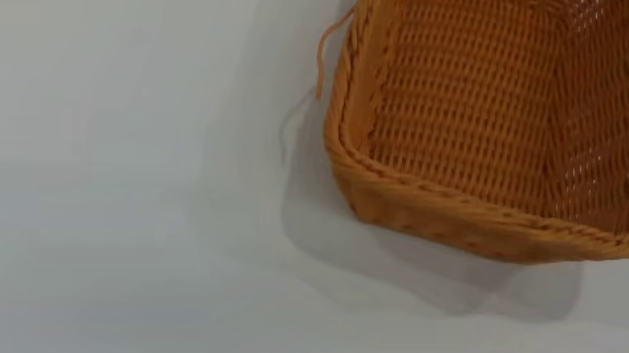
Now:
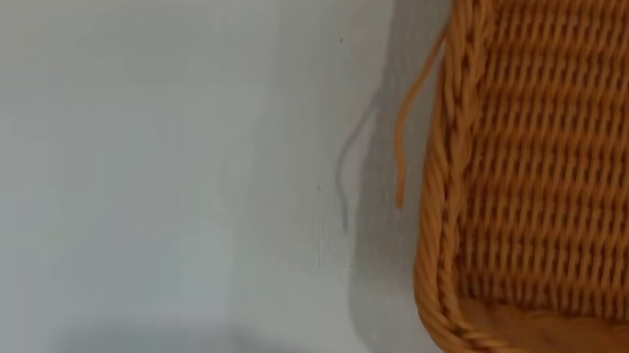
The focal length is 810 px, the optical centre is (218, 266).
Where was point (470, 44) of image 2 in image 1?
[369, 11]
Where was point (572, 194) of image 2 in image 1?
[444, 155]
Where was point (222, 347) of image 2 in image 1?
[183, 227]
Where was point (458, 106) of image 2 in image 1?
[359, 41]
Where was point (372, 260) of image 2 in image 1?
[300, 186]
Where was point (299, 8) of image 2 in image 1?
[262, 33]
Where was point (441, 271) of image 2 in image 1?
[342, 124]
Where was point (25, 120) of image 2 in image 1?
[61, 71]
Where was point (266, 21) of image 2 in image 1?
[238, 37]
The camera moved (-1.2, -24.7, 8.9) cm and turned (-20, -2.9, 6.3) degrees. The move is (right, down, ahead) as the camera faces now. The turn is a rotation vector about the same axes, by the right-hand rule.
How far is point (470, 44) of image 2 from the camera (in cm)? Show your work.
Same point in image 1: (369, 11)
Lens distortion: small
With the camera's turn undone = (369, 11) rotated by (20, 2.9, -6.3) degrees = (395, -383)
Shift in y = -383 − 44 = -427 px
Pixels from centre = -383 − 266 = -649 px
Depth = (focal length × move down − pixels from centre × move ahead) / shift = (810 × (-24.7) − (-649) × 8.9) / (-427) = (-20007 − (-5776.1)) / (-427) = -14230.9 / (-427) = 33.3 cm
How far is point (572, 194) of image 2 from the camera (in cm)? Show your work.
Same point in image 1: (444, 155)
Lens distortion: small
With the camera's turn undone = (444, 155) rotated by (20, 2.9, -6.3) degrees = (489, -197)
Shift in y = -197 − 194 = -391 px
Pixels from centre = -197 − 266 = -463 px
Depth = (focal length × move down − pixels from centre × move ahead) / shift = (810 × (-24.7) − (-463) × 8.9) / (-391) = (-20007 − (-4120.7)) / (-391) = -15886.3 / (-391) = 40.6 cm
